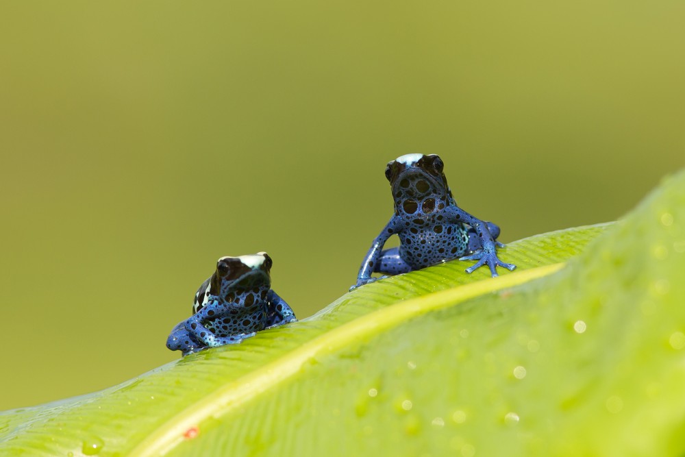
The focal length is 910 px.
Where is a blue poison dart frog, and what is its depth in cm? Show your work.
Position in the image: (428, 224)
Endpoints: (385, 176), (512, 269)
Size in the image = sqrt((512 - 385)^2 + (269 - 176)^2) = 157 px
True size ≈ 3.4 cm
Depth = focal length * true size / size in the image = 910 * 3.4 / 157 = 19.7 cm
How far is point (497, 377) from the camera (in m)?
0.116
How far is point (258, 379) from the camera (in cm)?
13.8
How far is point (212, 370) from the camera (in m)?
0.142
